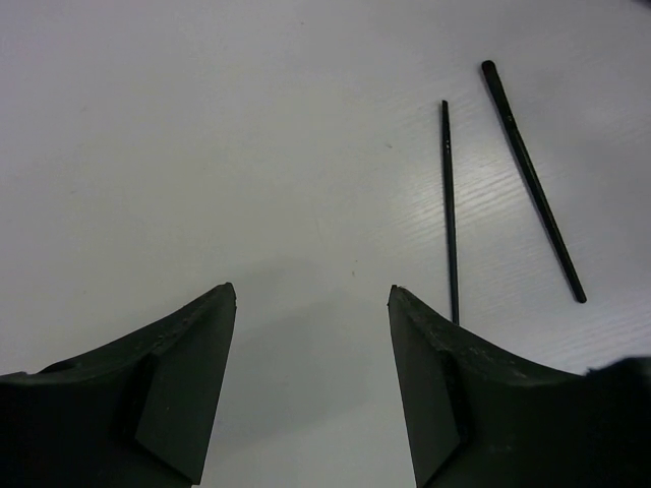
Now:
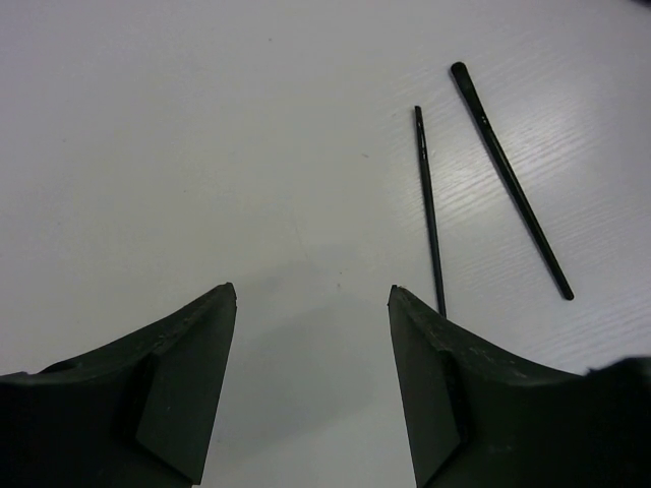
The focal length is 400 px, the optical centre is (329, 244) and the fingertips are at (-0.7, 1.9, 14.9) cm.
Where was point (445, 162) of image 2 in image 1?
[468, 158]
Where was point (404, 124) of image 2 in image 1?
[429, 118]
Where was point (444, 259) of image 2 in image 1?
[460, 255]
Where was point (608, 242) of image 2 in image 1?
[624, 248]
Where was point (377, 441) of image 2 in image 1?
[379, 435]
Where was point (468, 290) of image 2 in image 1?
[482, 287]
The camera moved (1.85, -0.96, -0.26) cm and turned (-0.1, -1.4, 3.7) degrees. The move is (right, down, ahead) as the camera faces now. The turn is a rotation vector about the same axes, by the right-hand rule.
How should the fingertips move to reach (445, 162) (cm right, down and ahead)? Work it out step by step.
Same point in image 1: (468, 158)
Lens distortion: small
Corrected for the turn = (468, 158) rotated by (0.1, 1.4, -3.7) degrees = (473, 147)
Parallax in x = 473 - 445 = 28 px
Pixels from centre = 473 - 329 = 144 px
Depth = (focal length × move right - pixels from centre × move ahead) / parallax = (400 × 1.85 - 144 × (-0.26)) / 28 = (740 - (-37.44)) / 28 = 777.44 / 28 = 27.8 cm
Right of the camera = (x - centre x) × depth / focal length = (445 - 329) × 27.8 / 400 = 8.1 cm
Down from the camera = (y - centre y) × depth / focal length = (162 - 244) × 27.8 / 400 = -5.7 cm
Offset = (right, down, depth) - fingertips = (8.1, -5.7, 27.8) - (-0.7, 1.9, 14.9) = (8.8, -7.6, 12.9) cm
Between the fingers? no
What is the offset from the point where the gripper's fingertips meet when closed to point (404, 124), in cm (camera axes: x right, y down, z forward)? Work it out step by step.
Same point in image 1: (429, 118)
Lens distortion: small
Corrected for the turn = (429, 118) rotated by (0.1, 1.4, -3.7) degrees = (431, 110)
Parallax in x = 431 - 404 = 27 px
Pixels from centre = 431 - 329 = 102 px
Depth = (focal length × move right - pixels from centre × move ahead) / parallax = (400 × 1.85 - 102 × (-0.26)) / 27 = (740 - (-26.52)) / 27 = 766.52 / 27 = 28.4 cm
Right of the camera = (x - centre x) × depth / focal length = (404 - 329) × 28.4 / 400 = 5.3 cm
Down from the camera = (y - centre y) × depth / focal length = (124 - 244) × 28.4 / 400 = -8.5 cm
Offset = (right, down, depth) - fingertips = (5.3, -8.5, 28.4) - (-0.7, 1.9, 14.9) = (6.0, -10.4, 13.5) cm
Between the fingers? no
